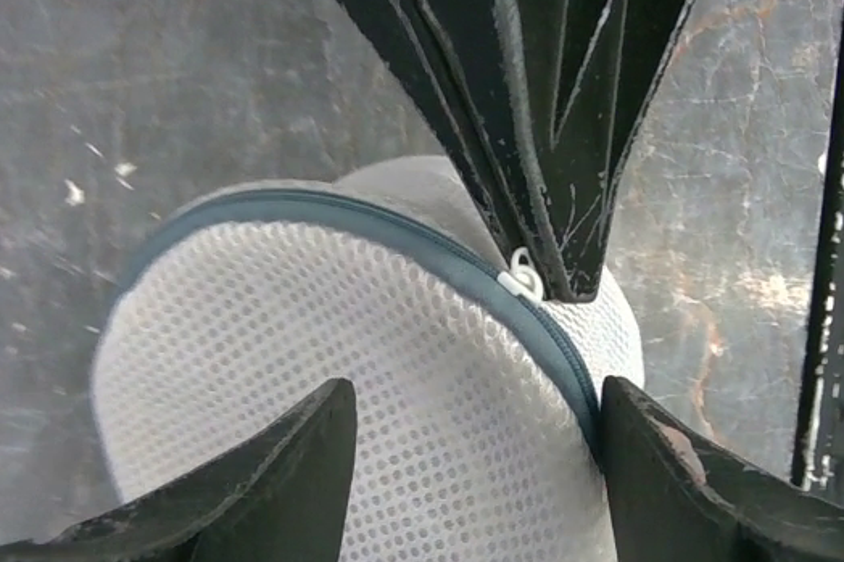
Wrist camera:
Query: How far away along the pointing direction is the fabric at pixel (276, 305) from the gripper fingertips? (in mm) Return JSON.
Result: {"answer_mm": 24}
Query: How should I move, left or right, to get my gripper in line with the fabric? Return JSON.
Result: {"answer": "left"}
